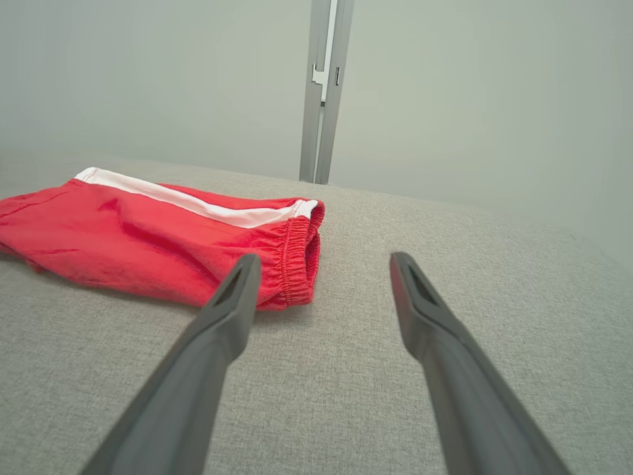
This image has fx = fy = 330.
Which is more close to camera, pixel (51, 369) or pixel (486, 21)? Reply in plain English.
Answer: Between pixel (51, 369) and pixel (486, 21), the one that comes first in depth is pixel (51, 369).
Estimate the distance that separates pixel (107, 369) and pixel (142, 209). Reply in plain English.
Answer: A straight line from pixel (107, 369) to pixel (142, 209) would be 14.0 cm long.
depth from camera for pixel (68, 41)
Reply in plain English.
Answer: Measured from the camera, pixel (68, 41) is 69.2 cm away.
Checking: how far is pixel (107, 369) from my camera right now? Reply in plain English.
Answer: From the lens, pixel (107, 369) is about 20.7 cm away.
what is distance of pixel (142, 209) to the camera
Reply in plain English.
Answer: Relative to the camera, pixel (142, 209) sits at a depth of 29.0 cm.
